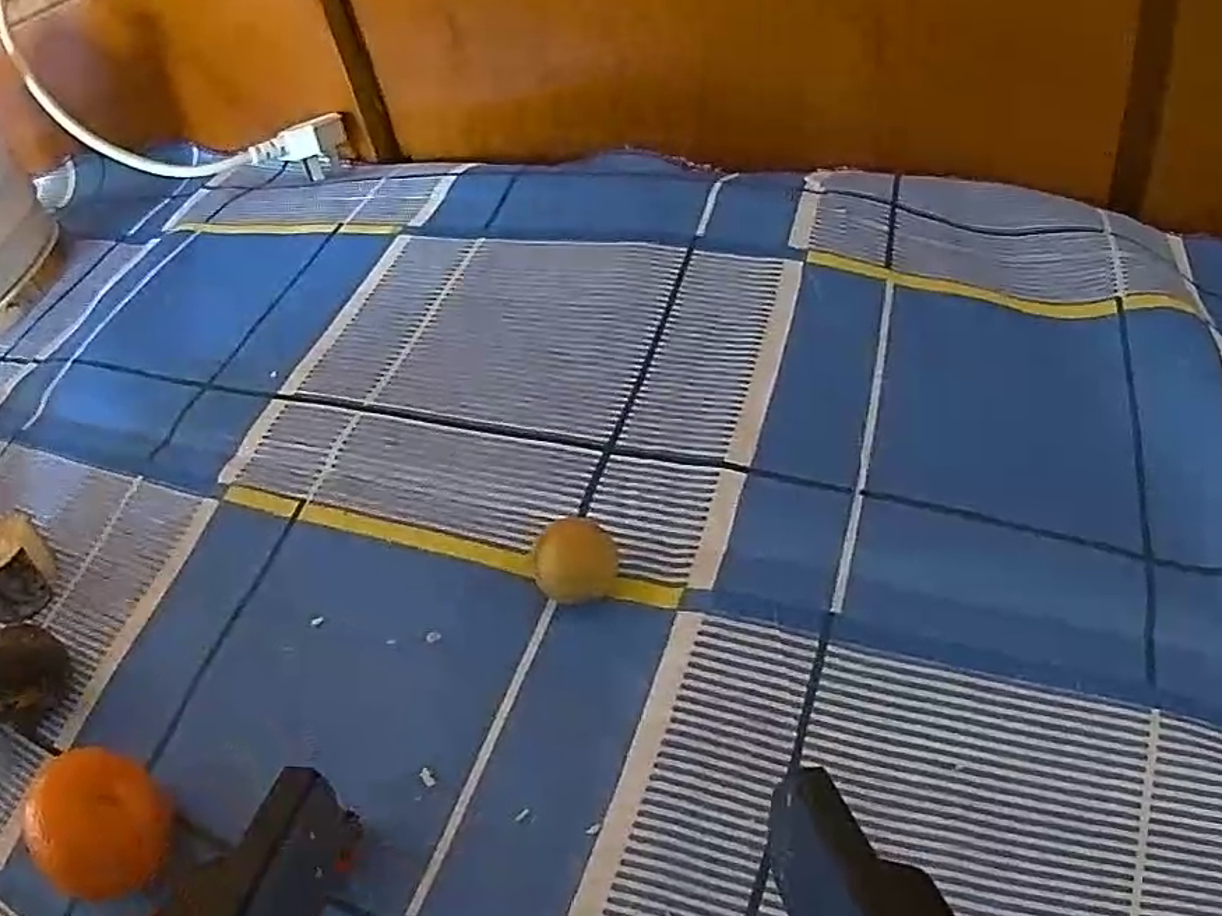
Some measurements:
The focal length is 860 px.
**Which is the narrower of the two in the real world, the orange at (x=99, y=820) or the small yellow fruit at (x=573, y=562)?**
the small yellow fruit

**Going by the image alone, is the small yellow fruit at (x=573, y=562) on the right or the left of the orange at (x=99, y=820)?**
right

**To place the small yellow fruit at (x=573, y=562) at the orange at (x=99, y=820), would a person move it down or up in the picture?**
down

